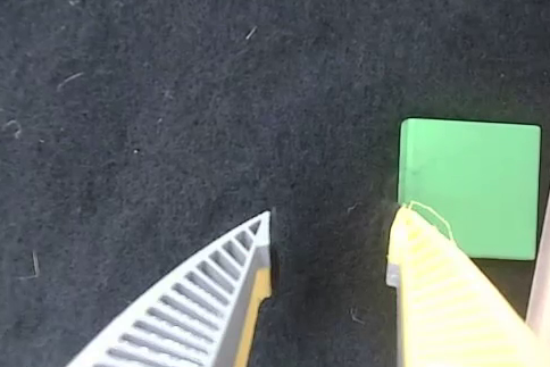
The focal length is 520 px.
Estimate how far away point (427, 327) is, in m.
0.09
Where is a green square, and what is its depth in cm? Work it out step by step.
Position in the image: (472, 185)
Endpoints: (398, 186), (539, 191)
Size in pixels = √((539 - 398)² + (191 - 186)²) = 141 px
True size ≈ 3.5 cm
Distance from the camera = focal length · true size / size in pixels = 520 · 3.5 / 141 = 12.9 cm
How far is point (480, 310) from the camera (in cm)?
9.0
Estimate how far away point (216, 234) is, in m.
0.14
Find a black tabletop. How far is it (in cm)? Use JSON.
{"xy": [125, 22], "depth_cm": 13.8}
